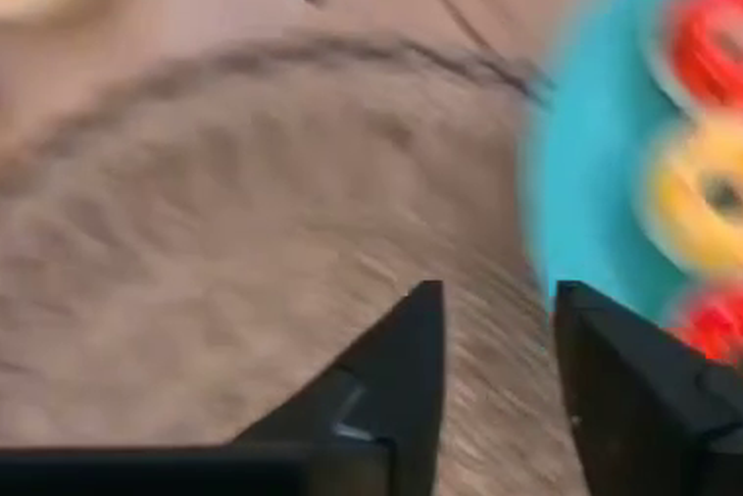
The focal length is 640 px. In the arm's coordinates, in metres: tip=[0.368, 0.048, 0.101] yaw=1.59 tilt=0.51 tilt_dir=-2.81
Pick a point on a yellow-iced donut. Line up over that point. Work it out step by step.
Yellow-iced donut: pixel (728, 195)
Where the gripper would land: (538, 300)
Error right in the picture ≈ 0.058 m
Error up in the picture ≈ 0.032 m
Picture right, in the arm's axes = (cos(yaw), sin(yaw)) = (cos(1.59), sin(1.59)) = (-0.019, 1.000)
Picture up, in the arm's axes = (-sin(yaw), cos(yaw)) = (-1.000, -0.019)
Move = error right × picture right + error up × picture up = 0.058 × (-0.019, 1.000) + 0.032 × (-1.000, -0.019) = (-0.033, 0.057) m
Goal = tip + move = (0.368, 0.048) + (-0.033, 0.057) = (0.335, 0.105) m
Length of the move = √((-0.033)² + 0.057²) = 0.066 m
Lined up already (within 0.02 m)? 0.066 ≥ 0.02, so no
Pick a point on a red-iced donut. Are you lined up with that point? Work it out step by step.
Red-iced donut: pixel (736, 38)
Where the gripper would land: (538, 300)
Error right in the picture ≈ 0.063 m
Error up in the picture ≈ 0.080 m
Picture right, in the arm's axes = (cos(yaw), sin(yaw)) = (cos(1.59), sin(1.59)) = (-0.019, 1.000)
Picture up, in the arm's axes = (-sin(yaw), cos(yaw)) = (-1.000, -0.019)
Move = error right × picture right + error up × picture up = 0.063 × (-0.019, 1.000) + 0.080 × (-1.000, -0.019) = (-0.081, 0.061) m
Goal = tip + move = (0.368, 0.048) + (-0.081, 0.061) = (0.287, 0.109) m
Length of the move = √((-0.081)² + 0.061²) = 0.101 m
Lined up (within 0.02 m)? 0.101 ≥ 0.02, so no
